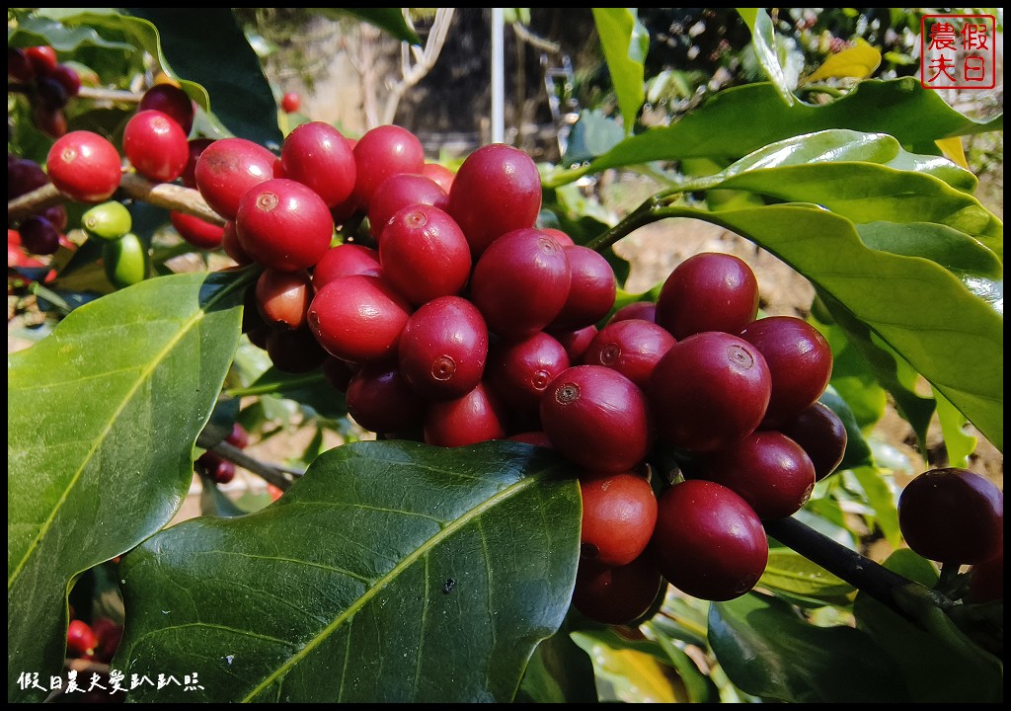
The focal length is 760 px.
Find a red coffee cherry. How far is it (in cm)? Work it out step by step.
Pixel: (709, 391)
Edge pixels: (659, 433), (757, 351)
Span in pixels = √((757 - 659)² + (433 - 351)²) = 128 px
Physical span ≈ 1.5 cm
Distance from the camera = focal length · physical span / span in pixels = 760 · 1.5 / 128 = 8.9 cm
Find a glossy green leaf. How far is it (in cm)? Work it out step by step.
Pixel: (364, 580)
Edge pixels: (125, 636), (579, 535)
Span in pixels = √((579 - 125)² + (636 - 535)²) = 465 px
Physical span ≈ 5.5 cm
Distance from the camera = focal length · physical span / span in pixels = 760 · 5.5 / 465 = 9.0 cm
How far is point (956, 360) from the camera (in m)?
0.088
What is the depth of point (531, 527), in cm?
9.3
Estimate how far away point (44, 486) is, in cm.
10.4
